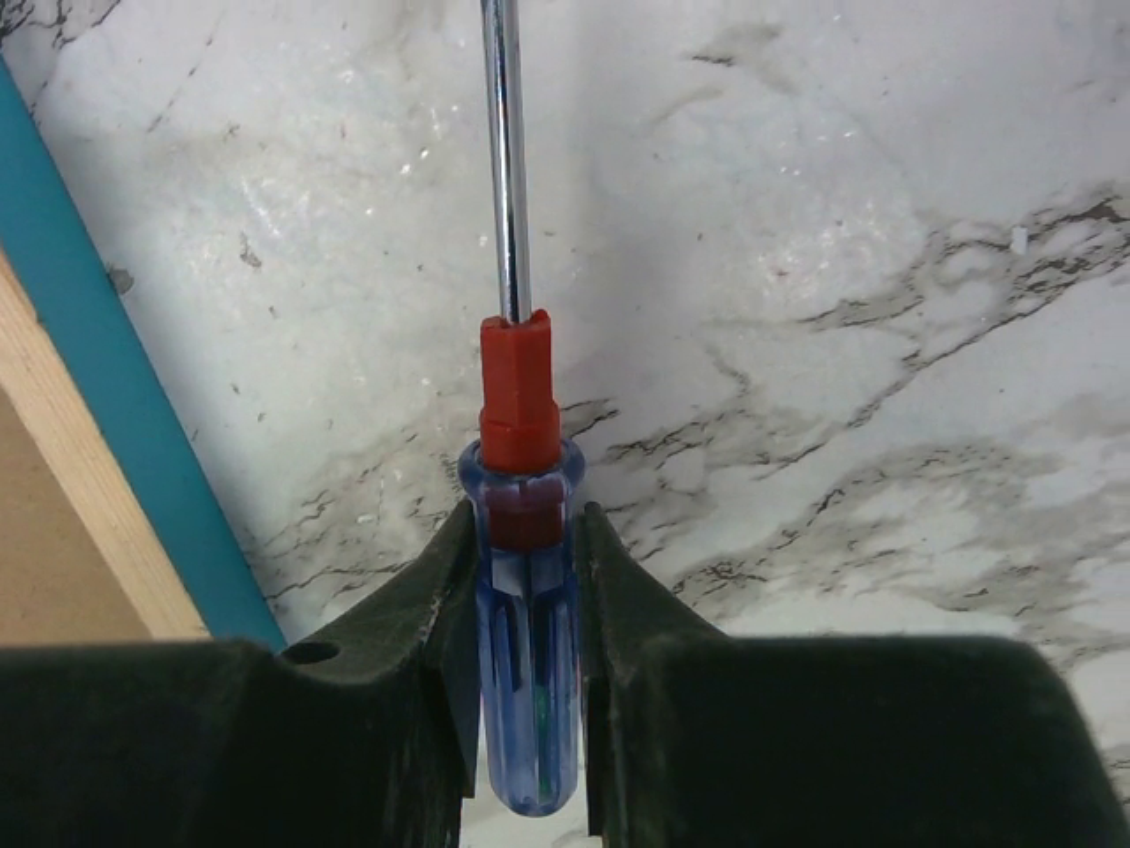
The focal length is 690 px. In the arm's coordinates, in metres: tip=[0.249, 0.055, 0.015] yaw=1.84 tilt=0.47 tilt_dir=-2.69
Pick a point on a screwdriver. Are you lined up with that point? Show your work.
Screwdriver: pixel (523, 472)
Going straight down, the gripper lands at: (543, 519)
Gap right in the picture ≈ 0.001 m
Gap up in the picture ≈ 0.026 m
Picture right, in the arm's axes = (cos(yaw), sin(yaw)) = (cos(1.84), sin(1.84)) = (-0.266, 0.964)
Picture up, in the arm's axes = (-sin(yaw), cos(yaw)) = (-0.964, -0.266)
Move = gap right × picture right + gap up × picture up = 0.001 × (-0.266, 0.964) + 0.026 × (-0.964, -0.266) = (-0.025, -0.006) m
Goal = tip + move = (0.249, 0.055) + (-0.025, -0.006) = (0.224, 0.049) m
Distance to move = √((-0.025)² + (-0.006)²) = 0.026 m
Lined up (within 0.02 m)? 0.026 ≥ 0.02, so no
